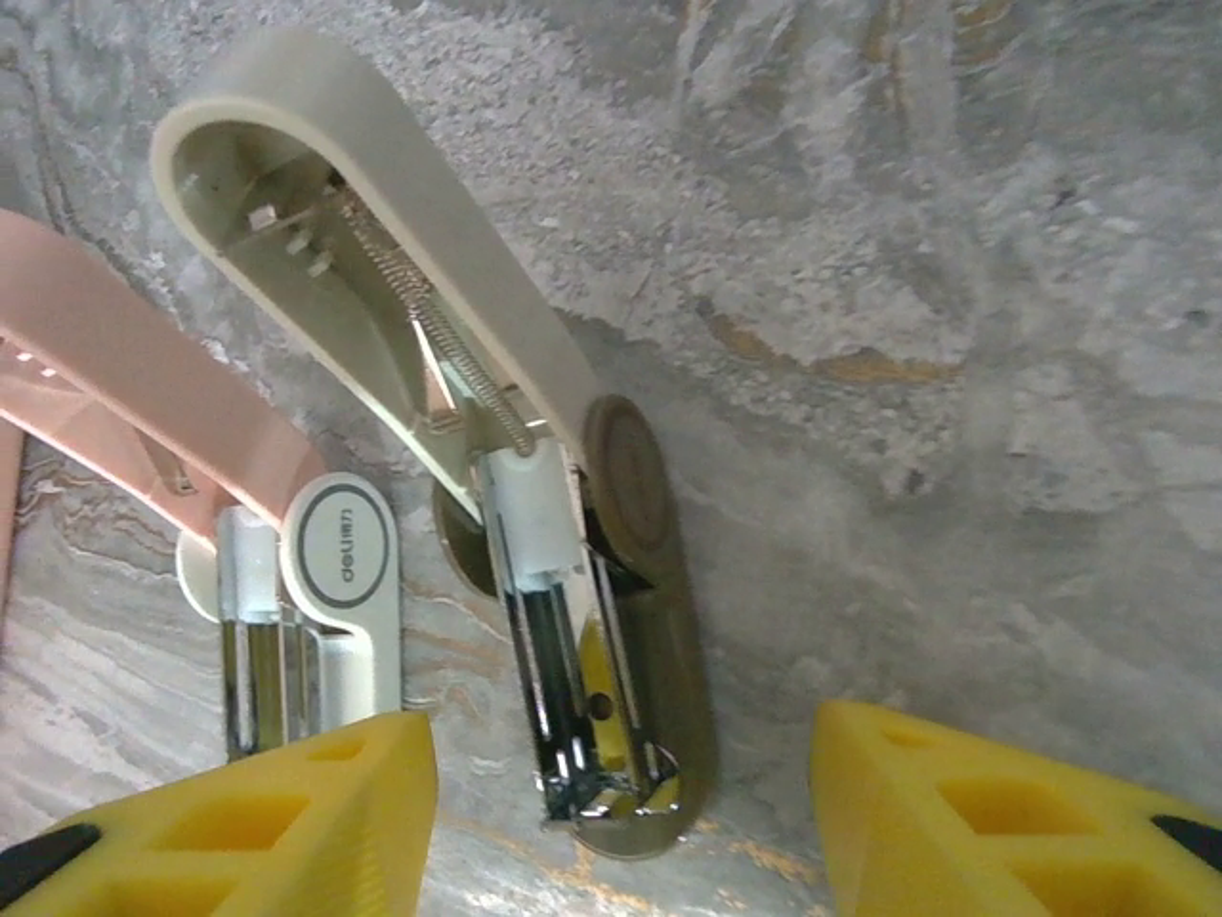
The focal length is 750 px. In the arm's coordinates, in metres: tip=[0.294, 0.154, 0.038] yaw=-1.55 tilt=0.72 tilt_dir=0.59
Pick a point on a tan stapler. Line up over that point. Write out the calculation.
Tan stapler: at (535, 554)
Where the gripper would land: (651, 727)
Error right in the picture ≈ -0.013 m
Error up in the picture ≈ 0.023 m
Picture right, in the arm's axes = (cos(yaw), sin(yaw)) = (cos(-1.55), sin(-1.55)) = (0.021, -1.000)
Picture up, in the arm's axes = (-sin(yaw), cos(yaw)) = (1.000, 0.021)
Move = error right × picture right + error up × picture up = -0.013 × (0.021, -1.000) + 0.023 × (1.000, 0.021) = (0.023, 0.013) m
New position = tip + move = (0.294, 0.154) + (0.023, 0.013) = (0.317, 0.167) m
Distance to move = √(0.023² + 0.013²) = 0.026 m
Lined up before moving (within 0.02 m)? 0.026 ≥ 0.02, so no
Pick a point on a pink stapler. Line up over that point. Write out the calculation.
Pink stapler: at (344, 574)
Where the gripper would land: (651, 727)
Error right in the picture ≈ -0.054 m
Error up in the picture ≈ 0.021 m
Picture right, in the arm's axes = (cos(yaw), sin(yaw)) = (cos(-1.55), sin(-1.55)) = (0.021, -1.000)
Picture up, in the arm's axes = (-sin(yaw), cos(yaw)) = (1.000, 0.021)
Move = error right × picture right + error up × picture up = -0.054 × (0.021, -1.000) + 0.021 × (1.000, 0.021) = (0.020, 0.054) m
New position = tip + move = (0.294, 0.154) + (0.020, 0.054) = (0.314, 0.208) m
Distance to move = √(0.020² + 0.054²) = 0.058 m
Lined up before moving (within 0.02 m)? 0.058 ≥ 0.02, so no
